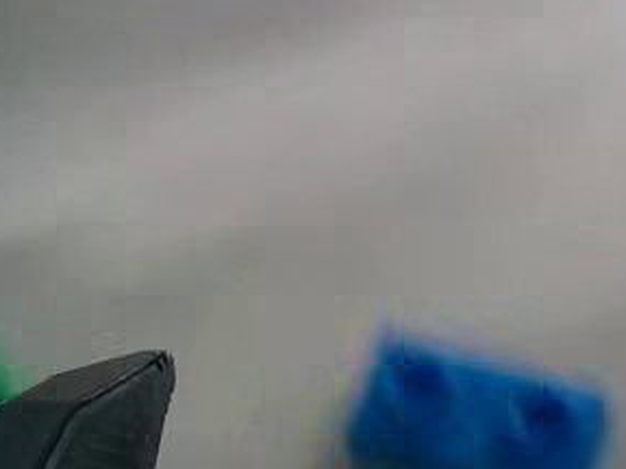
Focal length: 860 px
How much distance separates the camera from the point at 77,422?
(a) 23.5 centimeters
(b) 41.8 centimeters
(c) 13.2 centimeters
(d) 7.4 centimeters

(d) 7.4 centimeters

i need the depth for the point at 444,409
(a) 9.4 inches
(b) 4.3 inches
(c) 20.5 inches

(b) 4.3 inches

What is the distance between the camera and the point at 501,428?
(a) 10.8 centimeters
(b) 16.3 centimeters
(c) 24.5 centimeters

(a) 10.8 centimeters

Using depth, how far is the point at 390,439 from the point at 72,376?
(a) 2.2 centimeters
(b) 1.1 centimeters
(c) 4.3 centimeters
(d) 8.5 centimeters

(c) 4.3 centimeters

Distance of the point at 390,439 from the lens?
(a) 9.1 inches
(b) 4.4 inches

(b) 4.4 inches

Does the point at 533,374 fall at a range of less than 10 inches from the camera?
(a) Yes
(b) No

(a) Yes

